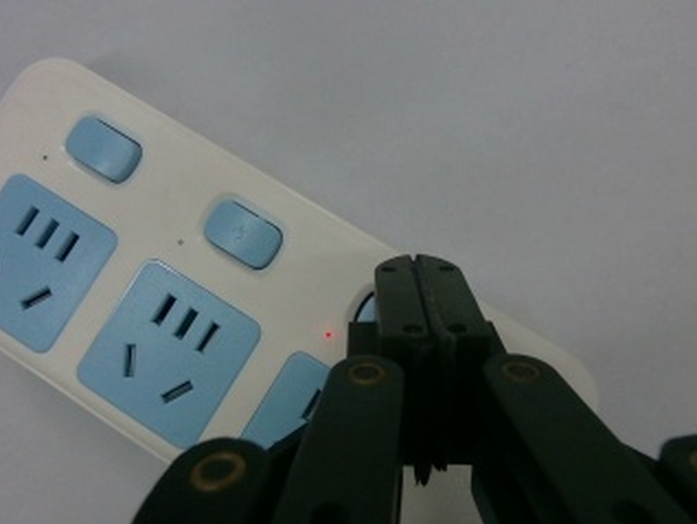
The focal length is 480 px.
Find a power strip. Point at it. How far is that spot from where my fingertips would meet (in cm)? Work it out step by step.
Where the fingertips would meet: pixel (415, 294), depth ≈ 11.4 cm
Power strip: pixel (123, 257), depth ≈ 11.4 cm
Ahead = object depth - fingertip depth = 11.4 - 11.4 = 0.0 cm
Right of the fingertips ≈ -7.0 cm
Down from the fingertips ≈ -0.9 cm
Straight-line distance = √(ahead² + right² + down²) = √(0.0² + (-7.0)² + (-0.9)²) = 7.1 cm
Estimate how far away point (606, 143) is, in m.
0.142
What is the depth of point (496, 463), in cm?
6.8
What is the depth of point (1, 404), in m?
0.141
